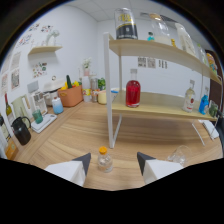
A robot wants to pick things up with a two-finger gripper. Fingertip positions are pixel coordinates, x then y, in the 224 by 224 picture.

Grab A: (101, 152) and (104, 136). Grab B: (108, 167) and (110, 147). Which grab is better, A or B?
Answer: B

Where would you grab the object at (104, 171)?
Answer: [[93, 163], [115, 151]]

